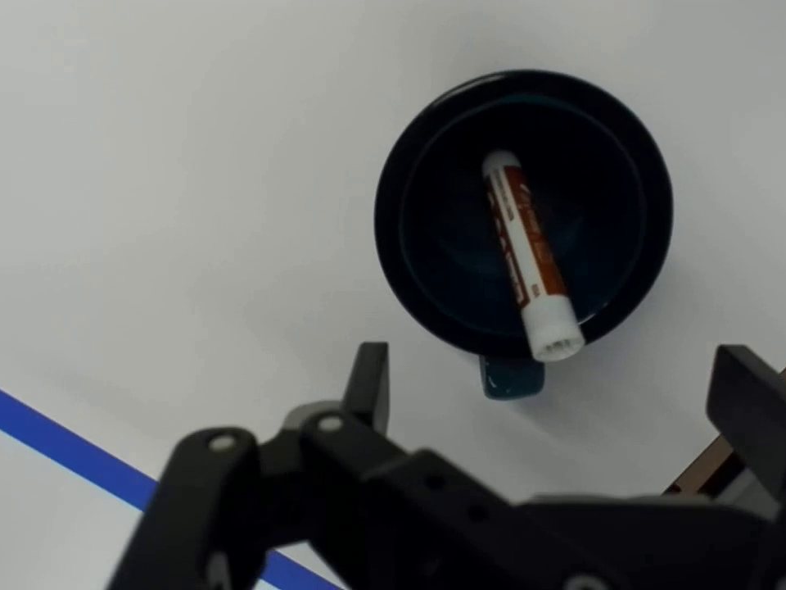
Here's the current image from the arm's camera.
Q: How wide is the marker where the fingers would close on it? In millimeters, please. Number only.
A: 16
